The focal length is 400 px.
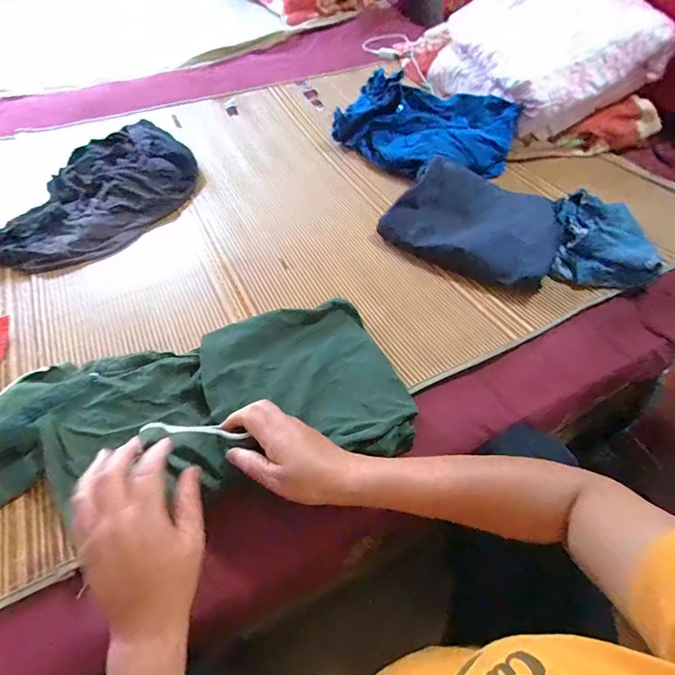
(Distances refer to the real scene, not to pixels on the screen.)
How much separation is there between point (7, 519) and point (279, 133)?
910 millimetres

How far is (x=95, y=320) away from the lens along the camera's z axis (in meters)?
0.605

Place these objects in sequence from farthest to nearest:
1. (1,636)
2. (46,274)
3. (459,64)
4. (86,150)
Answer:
(459,64), (86,150), (46,274), (1,636)

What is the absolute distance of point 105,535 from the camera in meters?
0.311

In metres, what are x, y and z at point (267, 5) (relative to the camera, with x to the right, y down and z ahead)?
(-0.258, -1.221, 1.471)

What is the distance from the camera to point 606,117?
0.865 m

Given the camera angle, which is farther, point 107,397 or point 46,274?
point 46,274

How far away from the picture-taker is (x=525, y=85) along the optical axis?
84.9cm

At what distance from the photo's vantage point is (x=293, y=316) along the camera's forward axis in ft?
1.877

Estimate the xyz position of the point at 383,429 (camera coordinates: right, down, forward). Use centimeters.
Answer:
(5.4, 10.9, 47.2)

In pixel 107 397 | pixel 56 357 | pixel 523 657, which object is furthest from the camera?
pixel 56 357

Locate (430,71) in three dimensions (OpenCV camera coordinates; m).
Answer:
(0.254, -0.721, 1.086)

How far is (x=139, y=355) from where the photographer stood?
541 millimetres

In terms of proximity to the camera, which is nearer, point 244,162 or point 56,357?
point 56,357

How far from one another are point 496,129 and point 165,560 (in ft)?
3.278

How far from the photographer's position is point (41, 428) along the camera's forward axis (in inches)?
17.21

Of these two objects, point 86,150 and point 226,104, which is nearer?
point 86,150

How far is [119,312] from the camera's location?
2.025ft

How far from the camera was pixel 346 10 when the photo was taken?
147.1 cm

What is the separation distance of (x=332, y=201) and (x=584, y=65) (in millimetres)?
595

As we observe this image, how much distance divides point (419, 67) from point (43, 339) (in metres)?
1.195

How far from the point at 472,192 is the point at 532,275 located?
185 mm

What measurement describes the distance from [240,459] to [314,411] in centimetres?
11.7
